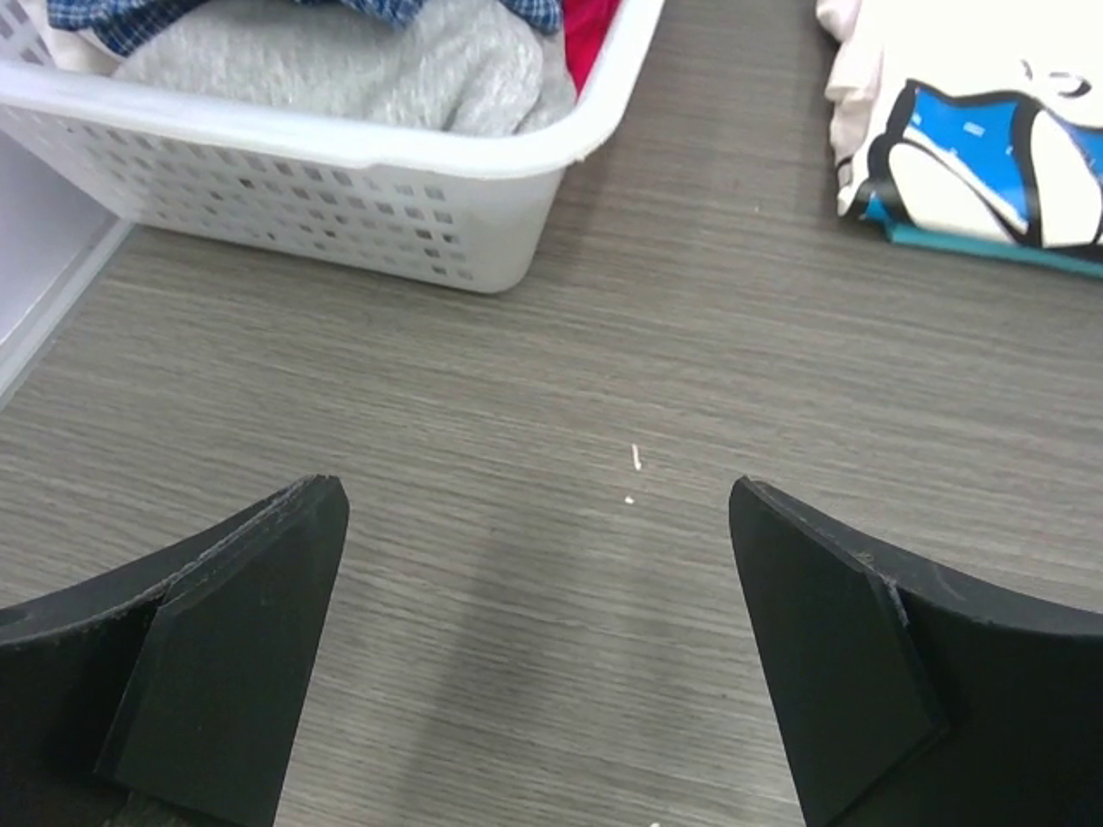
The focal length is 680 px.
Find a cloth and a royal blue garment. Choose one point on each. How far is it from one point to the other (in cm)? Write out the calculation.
Cloth: pixel (469, 69), depth ≈ 22.5 cm
Royal blue garment: pixel (124, 24), depth ≈ 21.6 cm
Difference in the image plane ≈ 11.1 cm
Depth difference = 22.5 − 21.6 = 0.9 cm
Distance = √(difference in the image plane² + depth difference²) = √(11.1² + 0.9²) = 11.1 cm
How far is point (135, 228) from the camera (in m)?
0.305
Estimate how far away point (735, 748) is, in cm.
20.0
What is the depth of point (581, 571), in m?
0.227
